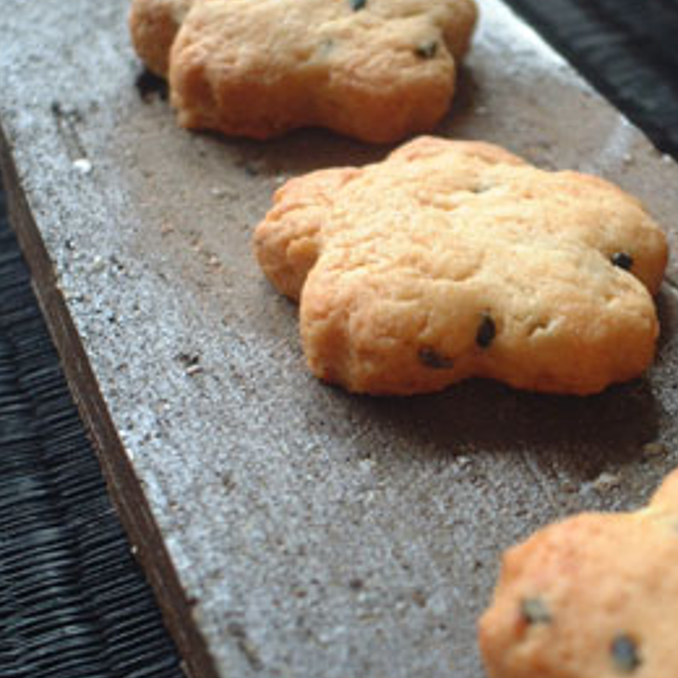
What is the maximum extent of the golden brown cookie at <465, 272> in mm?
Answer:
45
